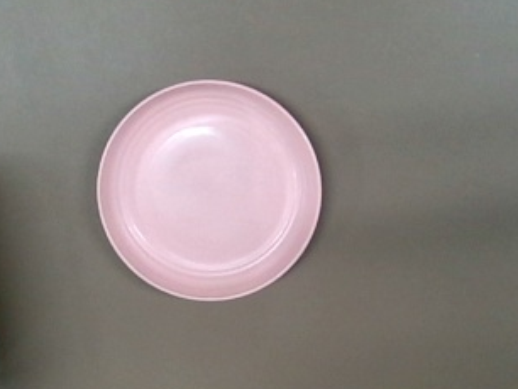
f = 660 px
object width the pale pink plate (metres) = 0.20
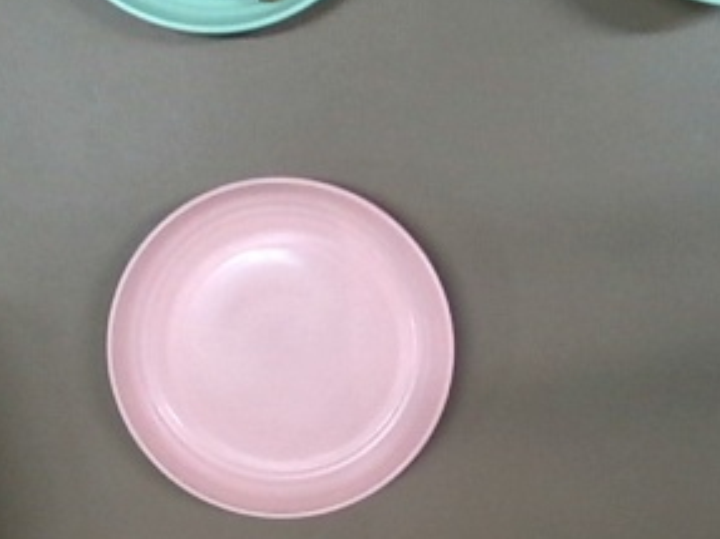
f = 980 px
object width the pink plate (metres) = 0.20
